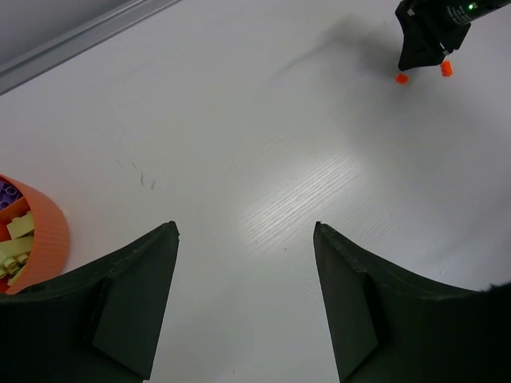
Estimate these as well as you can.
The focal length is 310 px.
**Question:** if the hand moves 6cm straight ahead, does it still fall short of the orange bowl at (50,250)
(a) No
(b) Yes
**Answer:** (b) Yes

**Question:** Left or right of the claw is the orange bowl?
(a) right
(b) left
**Answer:** (b) left

